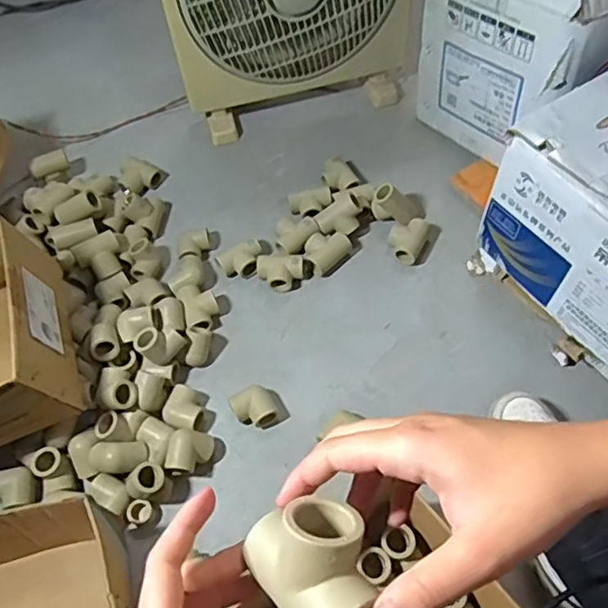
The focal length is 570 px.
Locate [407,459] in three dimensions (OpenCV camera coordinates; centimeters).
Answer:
(4.2, 6.3, 23.1)

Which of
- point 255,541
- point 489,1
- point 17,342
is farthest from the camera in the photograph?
point 489,1

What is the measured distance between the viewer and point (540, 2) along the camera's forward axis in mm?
668

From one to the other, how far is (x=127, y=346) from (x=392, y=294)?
0.361m

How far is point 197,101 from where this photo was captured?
2.939 ft

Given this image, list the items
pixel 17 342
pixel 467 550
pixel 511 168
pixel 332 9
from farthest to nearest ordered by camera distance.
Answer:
pixel 332 9, pixel 511 168, pixel 17 342, pixel 467 550

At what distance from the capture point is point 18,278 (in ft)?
1.986

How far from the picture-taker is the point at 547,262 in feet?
2.202

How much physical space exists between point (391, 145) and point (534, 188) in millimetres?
369

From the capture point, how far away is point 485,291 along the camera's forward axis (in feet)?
2.555

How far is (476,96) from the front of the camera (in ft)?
2.671

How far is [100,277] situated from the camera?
0.784 metres

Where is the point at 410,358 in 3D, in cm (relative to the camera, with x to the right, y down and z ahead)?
(14.0, 7.1, 74.2)

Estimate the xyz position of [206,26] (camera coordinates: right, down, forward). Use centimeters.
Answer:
(-13.7, -39.0, 79.8)

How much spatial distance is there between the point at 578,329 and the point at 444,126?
404 millimetres

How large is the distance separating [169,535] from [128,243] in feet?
2.098

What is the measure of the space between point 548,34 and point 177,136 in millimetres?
578

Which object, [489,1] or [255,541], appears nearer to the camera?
[255,541]

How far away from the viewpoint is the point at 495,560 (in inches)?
8.07

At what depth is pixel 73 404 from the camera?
0.627 meters

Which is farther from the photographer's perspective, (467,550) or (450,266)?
(450,266)

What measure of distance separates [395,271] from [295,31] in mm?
382

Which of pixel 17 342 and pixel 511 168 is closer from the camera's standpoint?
pixel 17 342
